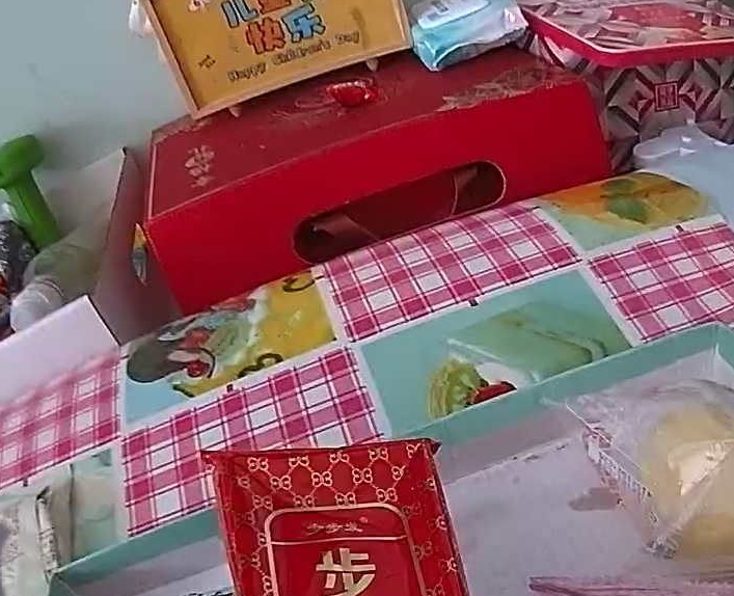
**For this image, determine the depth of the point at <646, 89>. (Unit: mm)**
504 mm

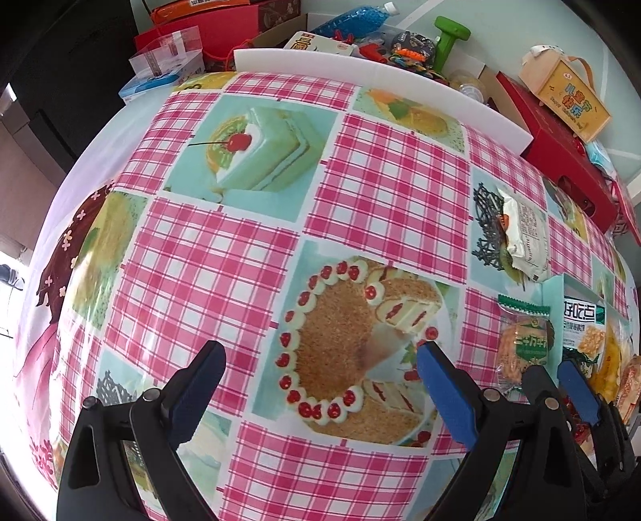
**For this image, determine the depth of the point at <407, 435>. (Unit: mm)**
124 mm

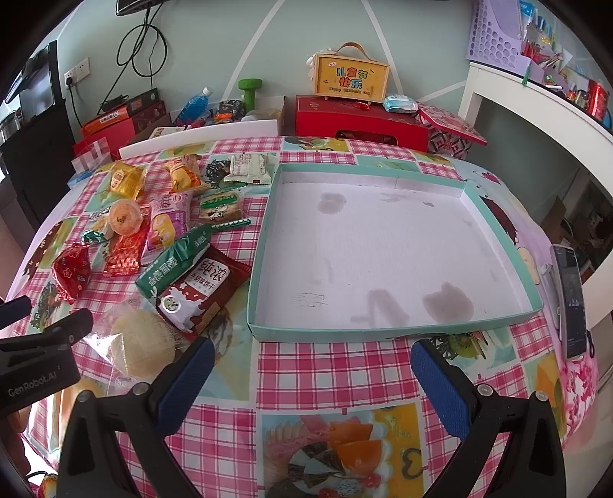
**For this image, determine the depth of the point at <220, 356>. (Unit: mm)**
165 mm

